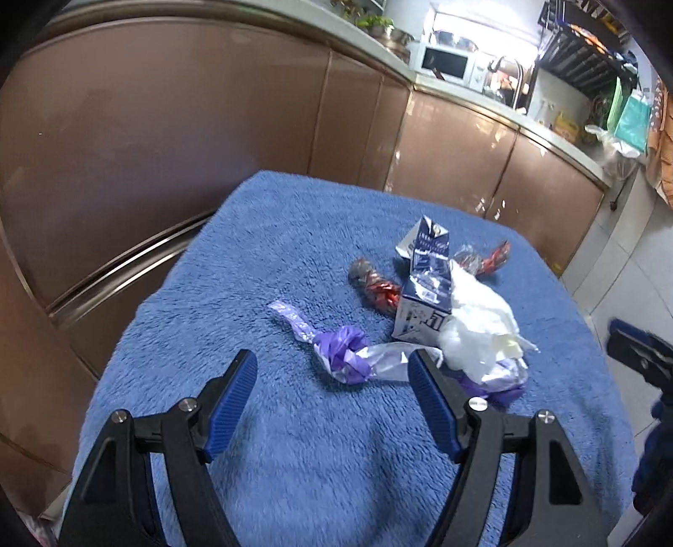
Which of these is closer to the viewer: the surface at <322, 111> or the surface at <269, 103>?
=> surface at <269, 103>
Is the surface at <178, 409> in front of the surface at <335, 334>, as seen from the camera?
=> Yes.
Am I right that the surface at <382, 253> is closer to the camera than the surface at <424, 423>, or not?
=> No.
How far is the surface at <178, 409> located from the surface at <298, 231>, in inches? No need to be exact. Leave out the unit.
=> 10
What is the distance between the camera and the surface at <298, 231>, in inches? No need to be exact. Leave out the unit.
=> 11
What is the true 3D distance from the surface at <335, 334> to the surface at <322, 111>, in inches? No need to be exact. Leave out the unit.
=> 20
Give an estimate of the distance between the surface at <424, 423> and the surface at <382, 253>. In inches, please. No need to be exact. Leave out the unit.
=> 7
